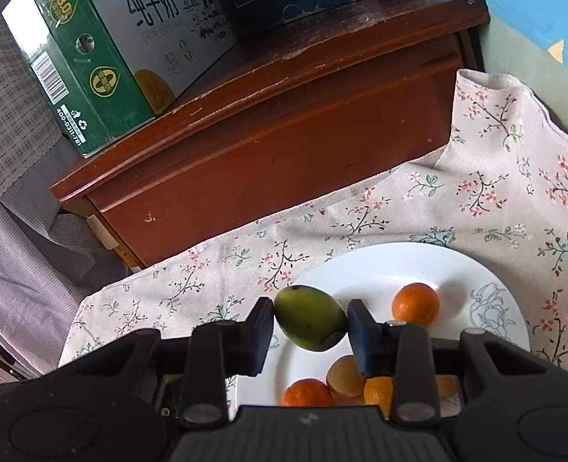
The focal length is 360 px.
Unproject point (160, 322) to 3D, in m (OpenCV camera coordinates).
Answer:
(-0.136, 0.099, 0.371)

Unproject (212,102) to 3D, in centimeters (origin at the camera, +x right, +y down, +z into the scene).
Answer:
(-6.4, -11.1, 29.8)

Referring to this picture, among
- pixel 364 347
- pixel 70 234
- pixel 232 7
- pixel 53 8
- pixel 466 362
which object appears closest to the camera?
pixel 466 362

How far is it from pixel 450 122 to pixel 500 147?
6.1cm

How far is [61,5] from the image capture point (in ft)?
0.769

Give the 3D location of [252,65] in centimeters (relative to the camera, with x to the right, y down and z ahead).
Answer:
(-3.0, -14.5, 29.6)

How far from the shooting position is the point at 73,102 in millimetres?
301

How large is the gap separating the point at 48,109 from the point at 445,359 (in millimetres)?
833

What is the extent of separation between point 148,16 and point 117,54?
0.080 metres

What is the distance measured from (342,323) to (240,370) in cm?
5.1

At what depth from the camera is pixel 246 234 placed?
395 millimetres

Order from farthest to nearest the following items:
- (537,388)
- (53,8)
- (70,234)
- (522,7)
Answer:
(70,234) > (53,8) > (522,7) > (537,388)

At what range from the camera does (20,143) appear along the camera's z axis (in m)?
0.507

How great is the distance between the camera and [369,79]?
0.297 metres

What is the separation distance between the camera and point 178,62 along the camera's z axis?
35.9cm

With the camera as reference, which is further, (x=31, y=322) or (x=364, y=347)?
(x=31, y=322)

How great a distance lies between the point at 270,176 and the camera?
36.7 cm

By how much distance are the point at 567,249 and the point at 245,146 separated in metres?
0.296

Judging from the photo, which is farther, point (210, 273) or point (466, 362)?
point (210, 273)

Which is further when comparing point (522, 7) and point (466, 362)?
point (522, 7)

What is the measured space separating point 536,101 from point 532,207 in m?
0.090

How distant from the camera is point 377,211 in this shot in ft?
1.128

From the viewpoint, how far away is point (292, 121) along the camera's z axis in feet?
1.068
